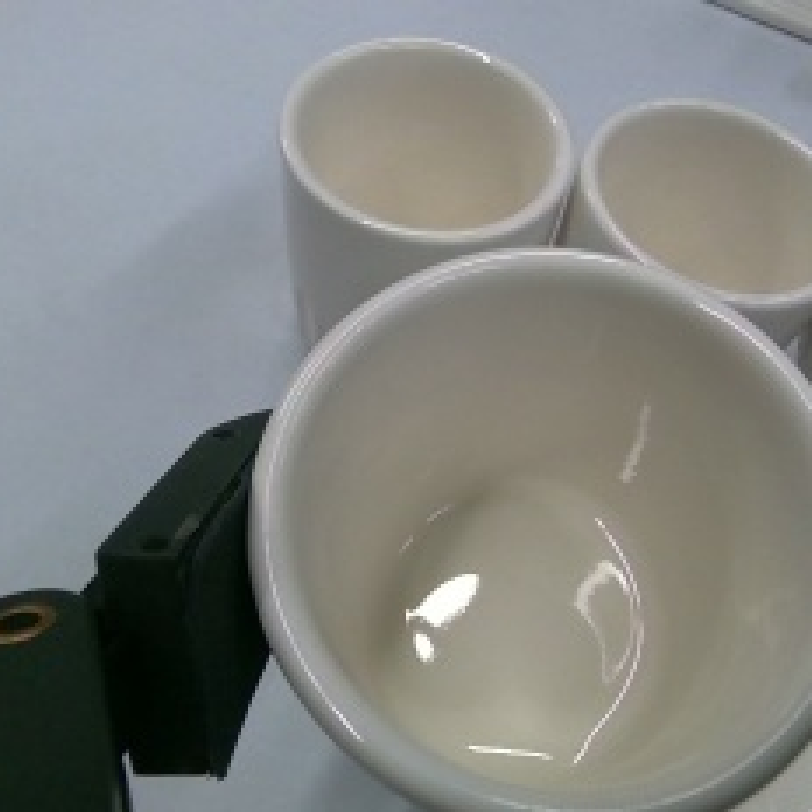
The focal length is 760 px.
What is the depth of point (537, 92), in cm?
17.4
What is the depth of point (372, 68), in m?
0.176
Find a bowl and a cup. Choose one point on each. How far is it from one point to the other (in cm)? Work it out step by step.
Bowl: pixel (558, 533), depth ≈ 12.1 cm
Cup: pixel (428, 162), depth ≈ 19.6 cm
Gap across the image ≈ 8.8 cm
Depth gap = 19.6 - 12.1 = 7.5 cm
Total distance = √(gap across the image² + depth gap²) = √(8.8² + 7.5²) = 11.6 cm
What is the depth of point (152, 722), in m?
0.071
